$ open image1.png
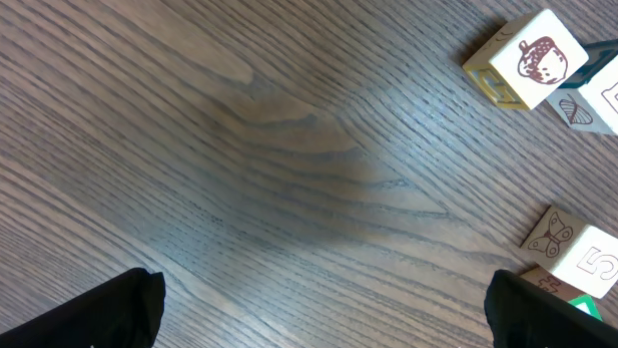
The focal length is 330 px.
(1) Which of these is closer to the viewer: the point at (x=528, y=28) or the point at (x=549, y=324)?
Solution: point at (x=549, y=324)
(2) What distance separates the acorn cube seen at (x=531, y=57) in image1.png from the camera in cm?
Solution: 13.6
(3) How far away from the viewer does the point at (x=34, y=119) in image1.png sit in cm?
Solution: 18.2
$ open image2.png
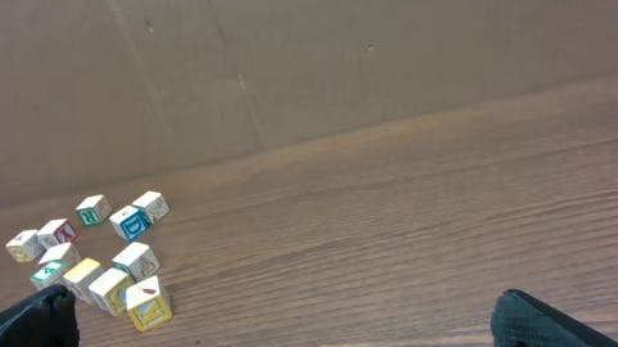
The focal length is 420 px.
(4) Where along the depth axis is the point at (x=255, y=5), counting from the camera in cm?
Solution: 55.3
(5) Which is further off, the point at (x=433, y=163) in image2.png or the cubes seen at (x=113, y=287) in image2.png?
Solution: point at (x=433, y=163) in image2.png
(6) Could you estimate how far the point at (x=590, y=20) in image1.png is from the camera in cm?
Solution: 16.0
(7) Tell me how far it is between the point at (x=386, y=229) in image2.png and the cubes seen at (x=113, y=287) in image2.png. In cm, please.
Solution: 26.6
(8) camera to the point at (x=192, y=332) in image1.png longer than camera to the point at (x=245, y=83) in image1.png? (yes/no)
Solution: yes
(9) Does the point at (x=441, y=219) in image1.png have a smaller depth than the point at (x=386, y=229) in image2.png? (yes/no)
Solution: yes
